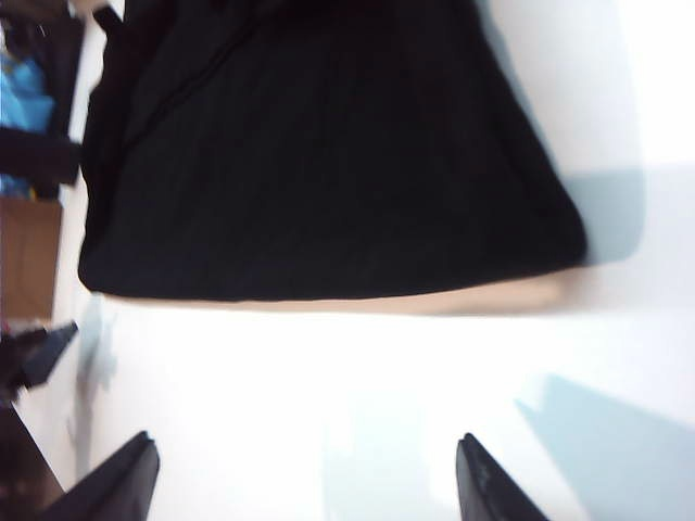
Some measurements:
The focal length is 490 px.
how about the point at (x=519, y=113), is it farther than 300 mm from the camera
no

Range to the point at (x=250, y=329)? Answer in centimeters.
24.7 cm

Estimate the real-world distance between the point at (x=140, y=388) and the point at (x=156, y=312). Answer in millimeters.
62 mm

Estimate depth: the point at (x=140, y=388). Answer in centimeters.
37.3 cm

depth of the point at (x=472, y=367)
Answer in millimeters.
141 mm

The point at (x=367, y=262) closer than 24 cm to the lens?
yes

